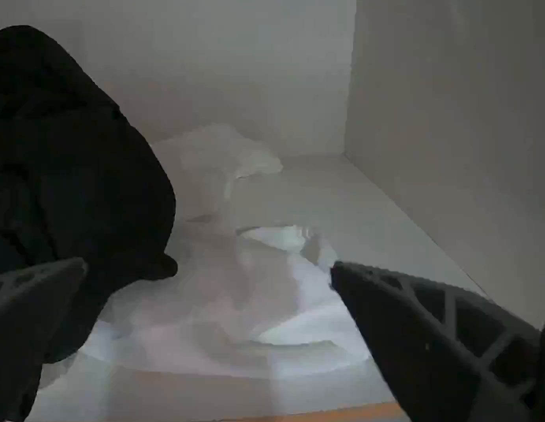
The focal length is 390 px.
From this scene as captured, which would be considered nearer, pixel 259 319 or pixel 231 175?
pixel 259 319

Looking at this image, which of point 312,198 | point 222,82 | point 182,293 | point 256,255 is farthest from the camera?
point 222,82

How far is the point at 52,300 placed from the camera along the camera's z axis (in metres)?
0.089

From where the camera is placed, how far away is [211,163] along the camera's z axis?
1.766 feet

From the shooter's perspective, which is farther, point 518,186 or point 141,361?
point 518,186

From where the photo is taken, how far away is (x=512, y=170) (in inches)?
14.36

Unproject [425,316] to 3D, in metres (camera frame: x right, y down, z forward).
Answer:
(0.031, 0.022, 0.081)

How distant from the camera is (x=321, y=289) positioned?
1.015 feet

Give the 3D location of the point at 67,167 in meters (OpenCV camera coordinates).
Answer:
(-0.145, -0.029, 0.254)

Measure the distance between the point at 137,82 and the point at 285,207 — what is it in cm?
33.8

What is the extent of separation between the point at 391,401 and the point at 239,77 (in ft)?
1.770

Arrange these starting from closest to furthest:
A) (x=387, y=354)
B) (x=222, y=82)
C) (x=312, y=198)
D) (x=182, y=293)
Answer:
(x=387, y=354) → (x=182, y=293) → (x=312, y=198) → (x=222, y=82)

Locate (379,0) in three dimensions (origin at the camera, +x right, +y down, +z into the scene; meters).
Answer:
(0.170, -0.316, 0.556)

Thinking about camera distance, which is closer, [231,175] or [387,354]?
[387,354]

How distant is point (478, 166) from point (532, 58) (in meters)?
0.124

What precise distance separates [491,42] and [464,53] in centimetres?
4.4

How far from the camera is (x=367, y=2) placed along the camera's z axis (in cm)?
59.6

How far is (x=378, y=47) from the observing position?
0.581 meters

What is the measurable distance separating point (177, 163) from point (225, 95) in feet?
0.676

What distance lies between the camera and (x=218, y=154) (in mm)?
546

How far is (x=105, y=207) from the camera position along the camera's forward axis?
255mm

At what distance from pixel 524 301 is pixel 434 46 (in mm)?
299

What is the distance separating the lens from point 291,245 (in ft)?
1.369
